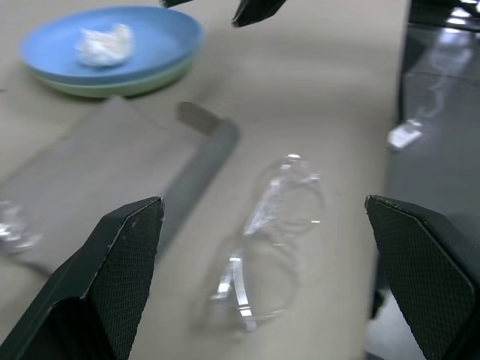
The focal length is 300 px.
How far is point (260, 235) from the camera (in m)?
0.200
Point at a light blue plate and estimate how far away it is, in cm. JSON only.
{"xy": [169, 35], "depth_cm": 36.5}
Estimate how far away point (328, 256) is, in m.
0.190
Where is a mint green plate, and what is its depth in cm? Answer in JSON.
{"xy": [159, 80], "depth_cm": 28.9}
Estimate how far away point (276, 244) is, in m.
0.195
